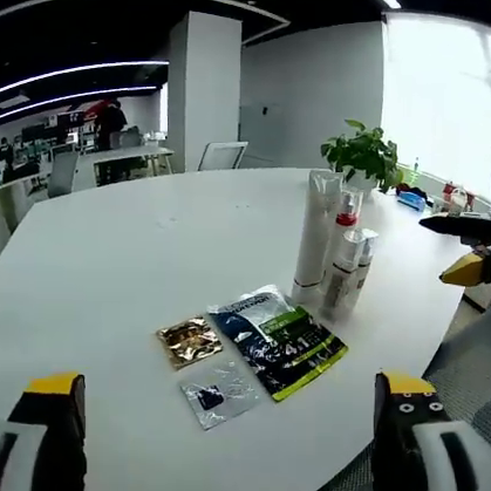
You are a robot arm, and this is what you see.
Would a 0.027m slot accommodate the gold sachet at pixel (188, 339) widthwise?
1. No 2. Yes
1

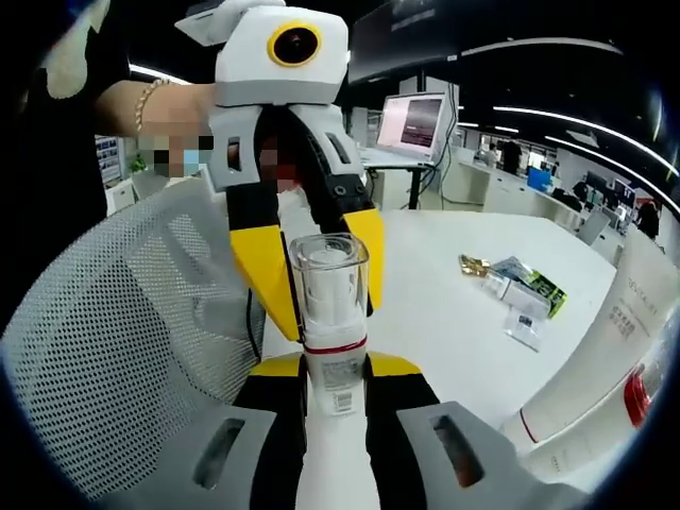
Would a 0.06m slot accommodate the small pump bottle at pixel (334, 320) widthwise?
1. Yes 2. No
1

